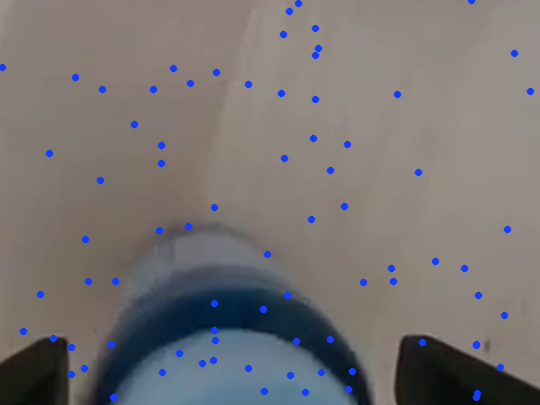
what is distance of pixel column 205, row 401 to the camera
Depth: 0.059 metres.
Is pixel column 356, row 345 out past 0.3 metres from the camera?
No.
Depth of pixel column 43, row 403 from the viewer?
Maybe 0.081 metres.
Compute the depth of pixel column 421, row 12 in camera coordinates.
Approximately 0.160 metres.
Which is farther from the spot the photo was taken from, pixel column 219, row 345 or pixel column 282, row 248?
That's pixel column 282, row 248.
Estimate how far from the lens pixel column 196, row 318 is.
The camera is 0.077 metres from pixel column 196, row 318.
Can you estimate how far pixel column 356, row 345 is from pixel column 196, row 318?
About 0.090 metres, straight-line.
